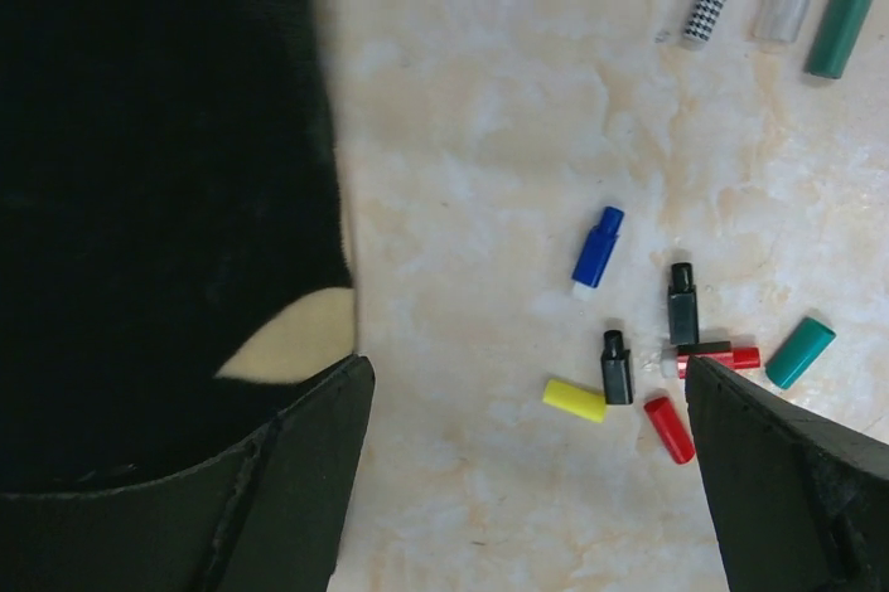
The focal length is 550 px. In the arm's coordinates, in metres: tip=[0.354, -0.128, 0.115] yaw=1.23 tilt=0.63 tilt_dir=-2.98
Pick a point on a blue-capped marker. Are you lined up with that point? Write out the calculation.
Blue-capped marker: pixel (602, 238)
Spot straight below the gripper: (598, 281)
Error right in the picture ~ 0.001 m
Error up in the picture ~ 0.018 m
Picture right, in the arm's axes = (cos(yaw), sin(yaw)) = (cos(1.23), sin(1.23)) = (0.334, 0.942)
Picture up, in the arm's axes = (-sin(yaw), cos(yaw)) = (-0.942, 0.334)
Move = error right * picture right + error up * picture up = 0.001 * (0.334, 0.942) + 0.018 * (-0.942, 0.334) = (-0.017, 0.007) m
Target = tip + move = (0.354, -0.128) + (-0.017, 0.007) = (0.337, -0.121) m
Length of the move = sqrt((-0.017)**2 + 0.007**2) = 0.018 m
Lined up (within 0.02 m)? 0.018 < 0.02, so yes
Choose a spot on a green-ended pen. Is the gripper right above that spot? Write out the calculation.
Green-ended pen: pixel (839, 32)
Spot straight below the gripper: (598, 281)
Error right in the picture ~ 0.079 m
Error up in the picture ~ 0.096 m
Picture right, in the arm's axes = (cos(yaw), sin(yaw)) = (cos(1.23), sin(1.23)) = (0.334, 0.942)
Picture up, in the arm's axes = (-sin(yaw), cos(yaw)) = (-0.942, 0.334)
Move = error right * picture right + error up * picture up = 0.079 * (0.334, 0.942) + 0.096 * (-0.942, 0.334) = (-0.064, 0.106) m
Target = tip + move = (0.354, -0.128) + (-0.064, 0.106) = (0.290, -0.022) m
Length of the move = sqrt((-0.064)**2 + 0.106**2) = 0.124 m
Lined up (within 0.02 m)? 0.124 >= 0.02, so no
